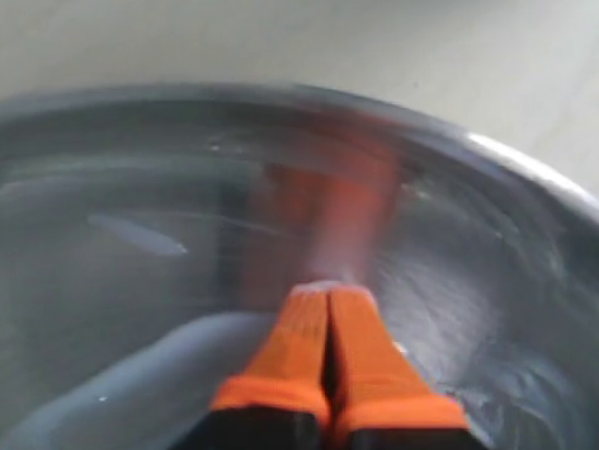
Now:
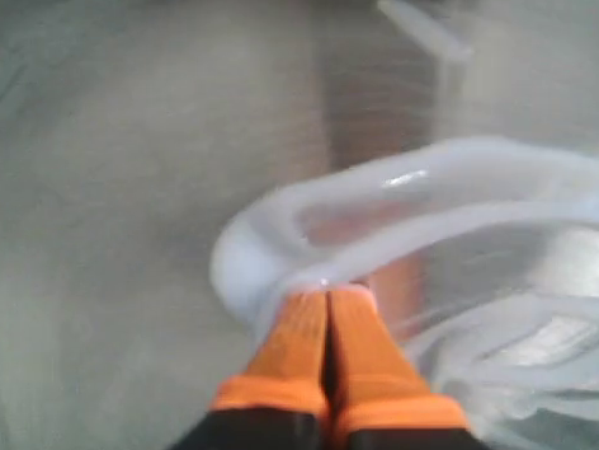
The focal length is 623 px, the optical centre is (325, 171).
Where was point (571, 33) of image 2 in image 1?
[261, 217]
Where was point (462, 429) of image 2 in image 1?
on the gripper
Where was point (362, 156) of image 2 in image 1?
[105, 363]
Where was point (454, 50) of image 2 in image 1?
[166, 250]
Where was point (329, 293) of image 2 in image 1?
moved
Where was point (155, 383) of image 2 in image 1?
out of view
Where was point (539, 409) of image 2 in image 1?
out of view
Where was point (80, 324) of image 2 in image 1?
out of view
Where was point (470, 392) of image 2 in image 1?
out of view
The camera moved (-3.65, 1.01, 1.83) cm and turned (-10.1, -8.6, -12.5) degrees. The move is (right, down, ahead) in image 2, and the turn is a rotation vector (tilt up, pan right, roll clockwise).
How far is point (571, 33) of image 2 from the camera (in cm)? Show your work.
In image 1: (261, 217)
Lens distortion: small
Without the rotation = (261, 217) rotated by (10.1, 8.6, 12.5) degrees = (358, 103)
Parallax in x = 358 - 571 = -213 px
Pixels from centre = 358 - 325 = 33 px
Depth = (focal length * move right - pixels from centre * move ahead) / parallax = (623 * (-3.65) - 33 * 1.83) / (-213) = (-2273.95 - 60.39) / (-213) = -2334.34 / (-213) = 11.0 cm
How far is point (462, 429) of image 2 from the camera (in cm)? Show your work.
In image 1: it moves with the camera, so can't triangulate
Estimated depth ≈ 7.5 cm
